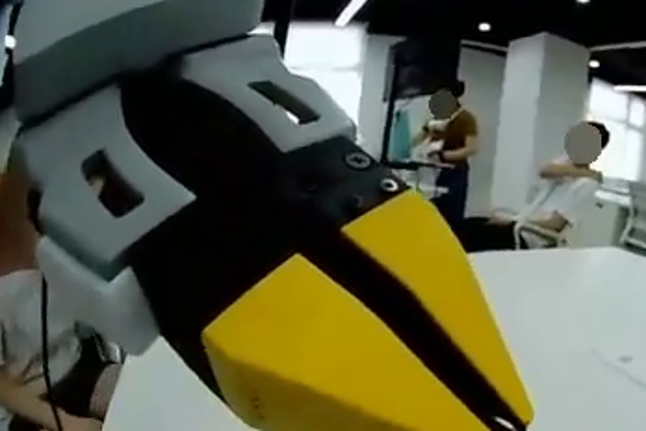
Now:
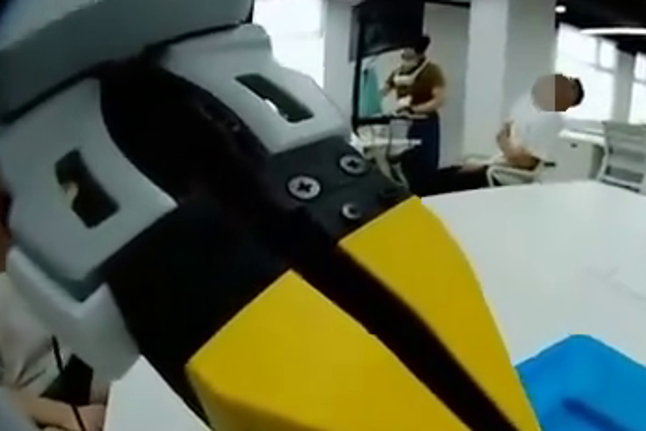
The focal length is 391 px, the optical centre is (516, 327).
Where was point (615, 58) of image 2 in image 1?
[645, 117]
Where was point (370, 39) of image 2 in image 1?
[404, 81]
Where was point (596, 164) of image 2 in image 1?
[620, 226]
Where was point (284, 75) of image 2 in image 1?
moved
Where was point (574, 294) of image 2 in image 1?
[584, 381]
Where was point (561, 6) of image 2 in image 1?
[594, 61]
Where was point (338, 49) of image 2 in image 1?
[374, 88]
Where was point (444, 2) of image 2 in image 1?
[481, 49]
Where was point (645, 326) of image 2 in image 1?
out of view
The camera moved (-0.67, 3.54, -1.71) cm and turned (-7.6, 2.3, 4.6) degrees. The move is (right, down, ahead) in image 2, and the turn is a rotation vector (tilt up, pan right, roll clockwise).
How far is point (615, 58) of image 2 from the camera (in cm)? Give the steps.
Match in image 1: (645, 117)
Lens distortion: too large to triangulate
Depth ~ 461.3 cm
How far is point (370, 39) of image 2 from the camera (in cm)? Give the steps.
Match in image 1: (404, 81)
Lens distortion: too large to triangulate
Depth ~ 137.7 cm
